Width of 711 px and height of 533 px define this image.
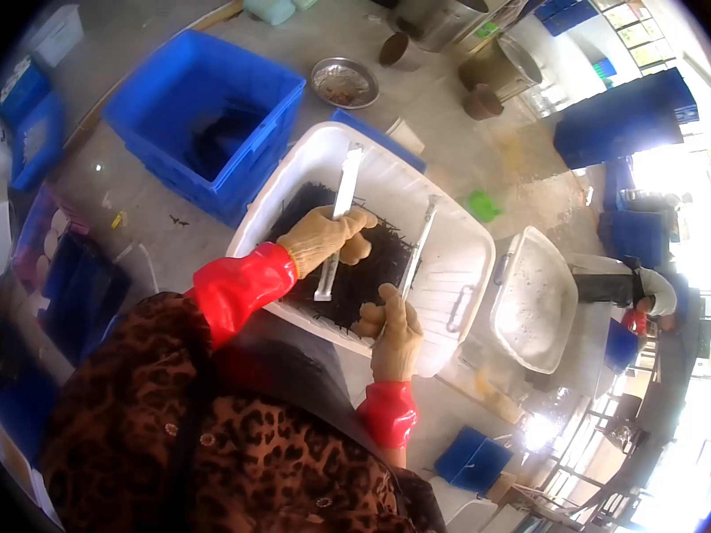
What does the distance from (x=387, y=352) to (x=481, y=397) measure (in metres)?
1.50

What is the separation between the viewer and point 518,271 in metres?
1.16

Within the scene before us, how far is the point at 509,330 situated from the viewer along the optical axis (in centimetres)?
113.6

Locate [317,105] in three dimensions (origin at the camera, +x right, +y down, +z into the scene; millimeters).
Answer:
(-219, -898, 1328)

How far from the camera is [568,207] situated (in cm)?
202.6

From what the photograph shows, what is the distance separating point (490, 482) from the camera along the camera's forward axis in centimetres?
124.1

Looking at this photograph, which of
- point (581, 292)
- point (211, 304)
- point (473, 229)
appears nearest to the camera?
point (211, 304)

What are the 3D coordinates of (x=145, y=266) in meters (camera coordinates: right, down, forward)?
(-0.965, -0.011, 0.985)

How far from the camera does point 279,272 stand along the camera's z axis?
1.177 ft

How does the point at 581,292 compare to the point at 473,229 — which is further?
the point at 581,292

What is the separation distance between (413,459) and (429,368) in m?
1.23

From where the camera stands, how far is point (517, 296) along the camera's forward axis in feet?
3.79

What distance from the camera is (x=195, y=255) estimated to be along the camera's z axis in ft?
3.58

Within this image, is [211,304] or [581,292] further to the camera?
[581,292]

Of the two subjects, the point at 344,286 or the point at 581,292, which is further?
the point at 581,292

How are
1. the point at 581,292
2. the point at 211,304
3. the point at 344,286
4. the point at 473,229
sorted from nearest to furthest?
1. the point at 211,304
2. the point at 473,229
3. the point at 344,286
4. the point at 581,292

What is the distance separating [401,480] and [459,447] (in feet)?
4.77

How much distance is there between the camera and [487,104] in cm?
148.7

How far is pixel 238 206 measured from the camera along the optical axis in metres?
0.85

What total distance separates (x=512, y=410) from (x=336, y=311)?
63.33 inches

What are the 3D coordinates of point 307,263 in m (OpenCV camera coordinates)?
(-0.066, -0.005, 0.374)

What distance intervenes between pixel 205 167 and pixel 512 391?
217.3cm

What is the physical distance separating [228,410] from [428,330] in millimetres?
798
